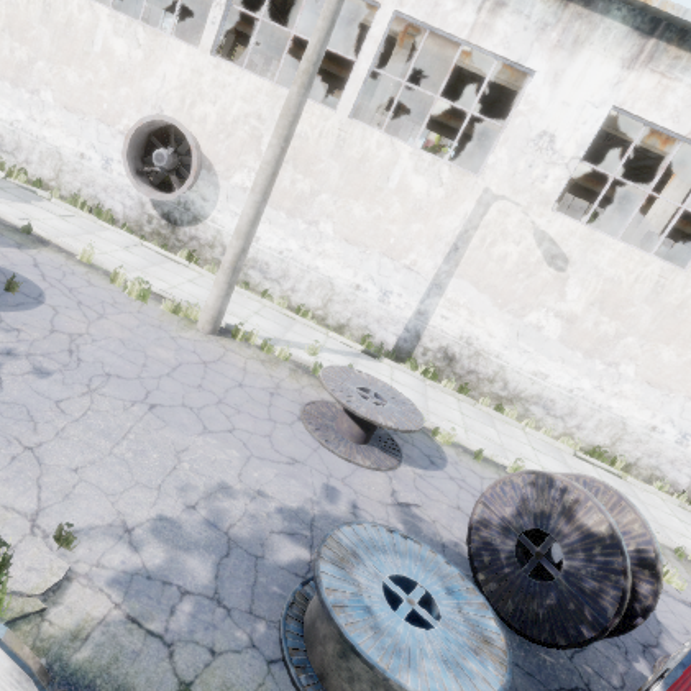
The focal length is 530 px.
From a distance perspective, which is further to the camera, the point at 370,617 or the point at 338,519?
the point at 338,519

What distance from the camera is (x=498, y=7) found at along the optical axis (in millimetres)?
13090

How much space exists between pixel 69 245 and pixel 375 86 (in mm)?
20942

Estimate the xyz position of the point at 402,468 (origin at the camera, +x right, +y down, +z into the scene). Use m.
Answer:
(0.99, 2.25, 9.67)

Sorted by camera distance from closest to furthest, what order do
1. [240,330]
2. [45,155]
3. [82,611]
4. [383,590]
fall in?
[82,611]
[383,590]
[240,330]
[45,155]

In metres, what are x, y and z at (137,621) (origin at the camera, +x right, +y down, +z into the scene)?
(-1.90, 2.50, 4.52)

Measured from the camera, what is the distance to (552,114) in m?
13.6

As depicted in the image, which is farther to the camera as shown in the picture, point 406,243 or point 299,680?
point 406,243

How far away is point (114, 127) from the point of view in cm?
1462

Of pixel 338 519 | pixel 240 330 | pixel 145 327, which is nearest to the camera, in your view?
pixel 338 519

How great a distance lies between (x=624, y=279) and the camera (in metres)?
14.5

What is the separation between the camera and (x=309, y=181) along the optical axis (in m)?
14.5

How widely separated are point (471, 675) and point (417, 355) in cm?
1118

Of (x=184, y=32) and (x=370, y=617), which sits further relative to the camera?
(x=184, y=32)

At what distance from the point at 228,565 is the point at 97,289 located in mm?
7296

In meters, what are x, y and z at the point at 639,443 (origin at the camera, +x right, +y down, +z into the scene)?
(8.06, 2.77, 15.57)

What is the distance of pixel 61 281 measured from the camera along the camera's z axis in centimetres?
1015

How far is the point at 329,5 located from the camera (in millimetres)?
9357

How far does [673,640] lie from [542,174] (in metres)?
10.3

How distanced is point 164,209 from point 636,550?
13.8 m

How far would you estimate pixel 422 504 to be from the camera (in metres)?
8.83

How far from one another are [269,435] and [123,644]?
4.43 m

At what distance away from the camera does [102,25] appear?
13.9m
